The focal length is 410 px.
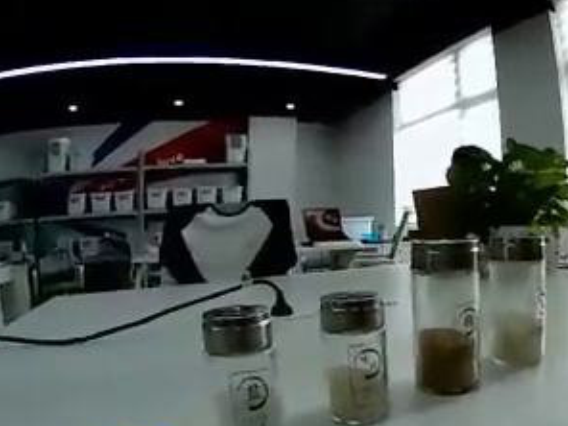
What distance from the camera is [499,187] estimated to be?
2.987ft

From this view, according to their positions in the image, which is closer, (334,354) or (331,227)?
(334,354)

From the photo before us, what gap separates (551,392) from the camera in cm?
23.4

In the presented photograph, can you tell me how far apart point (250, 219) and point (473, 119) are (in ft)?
8.779

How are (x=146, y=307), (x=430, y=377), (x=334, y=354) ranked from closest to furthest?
(x=334, y=354) < (x=430, y=377) < (x=146, y=307)

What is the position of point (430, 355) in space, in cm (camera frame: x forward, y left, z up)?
(28.0, -11.0, -11.0)

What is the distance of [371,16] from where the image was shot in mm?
3463

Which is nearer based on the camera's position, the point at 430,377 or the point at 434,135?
the point at 430,377

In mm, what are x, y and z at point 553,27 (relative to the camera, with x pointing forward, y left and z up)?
(2247, -1819, 1451)

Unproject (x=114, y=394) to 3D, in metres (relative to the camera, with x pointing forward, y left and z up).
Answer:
(0.327, 0.169, -0.155)

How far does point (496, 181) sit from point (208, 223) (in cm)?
91.6

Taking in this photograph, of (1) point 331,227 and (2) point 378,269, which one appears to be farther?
(1) point 331,227

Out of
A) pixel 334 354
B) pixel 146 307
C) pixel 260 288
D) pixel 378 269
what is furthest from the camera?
pixel 378 269

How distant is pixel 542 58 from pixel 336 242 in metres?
2.208

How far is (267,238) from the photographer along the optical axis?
132.0 cm

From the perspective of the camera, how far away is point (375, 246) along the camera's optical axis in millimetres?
3247

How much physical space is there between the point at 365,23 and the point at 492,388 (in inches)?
155.44

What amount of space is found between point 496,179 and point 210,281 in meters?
0.907

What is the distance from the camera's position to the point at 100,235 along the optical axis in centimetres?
472.5

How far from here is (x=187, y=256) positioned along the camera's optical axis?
1.315 m

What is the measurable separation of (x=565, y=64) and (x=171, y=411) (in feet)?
9.989

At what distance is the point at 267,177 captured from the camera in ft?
17.726

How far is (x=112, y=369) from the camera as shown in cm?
40.3
